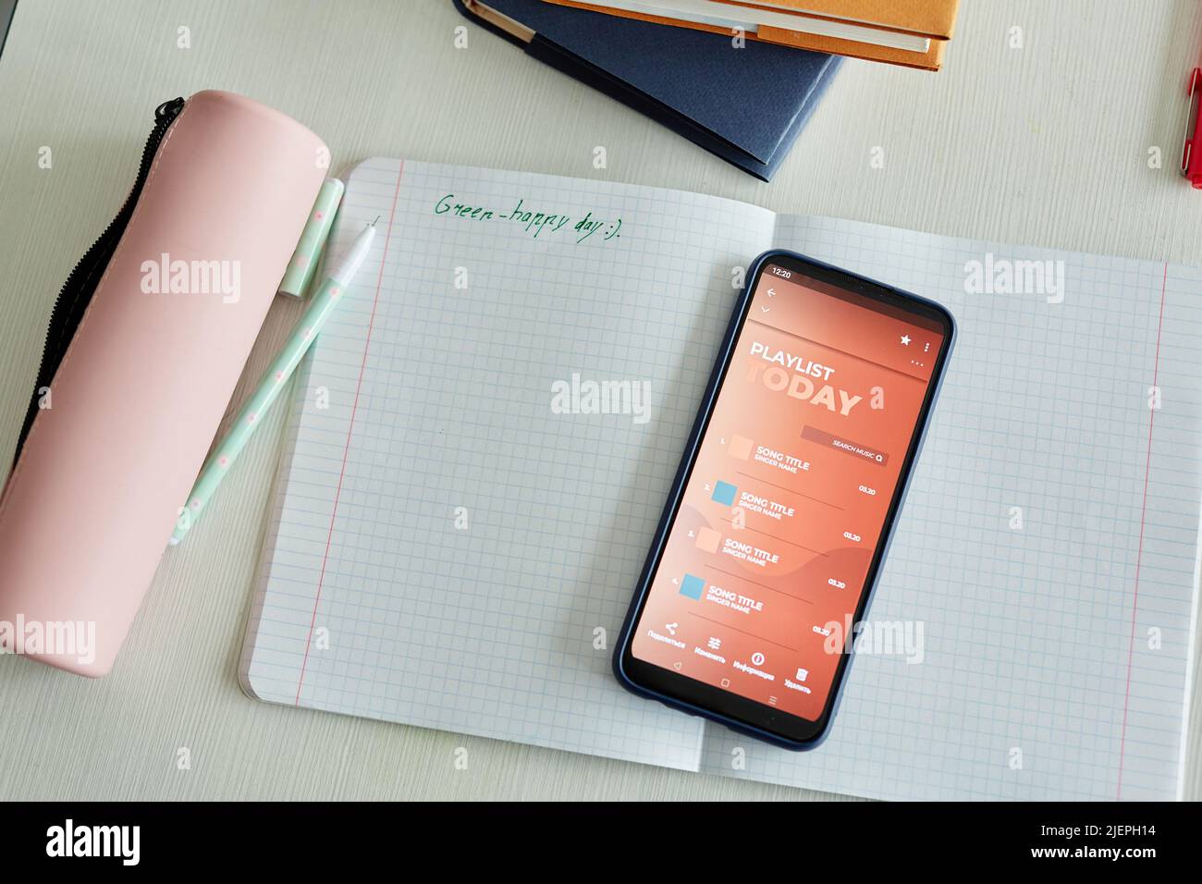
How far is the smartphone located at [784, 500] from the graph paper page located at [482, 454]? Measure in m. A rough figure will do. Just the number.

0.11

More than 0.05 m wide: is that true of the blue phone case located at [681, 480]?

yes

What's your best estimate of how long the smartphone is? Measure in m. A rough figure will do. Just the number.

0.16

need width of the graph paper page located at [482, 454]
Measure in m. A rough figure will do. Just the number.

0.14

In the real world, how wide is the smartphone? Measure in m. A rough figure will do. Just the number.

0.08

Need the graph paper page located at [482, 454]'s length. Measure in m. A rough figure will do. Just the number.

0.20

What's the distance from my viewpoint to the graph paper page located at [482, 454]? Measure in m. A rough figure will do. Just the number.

0.51

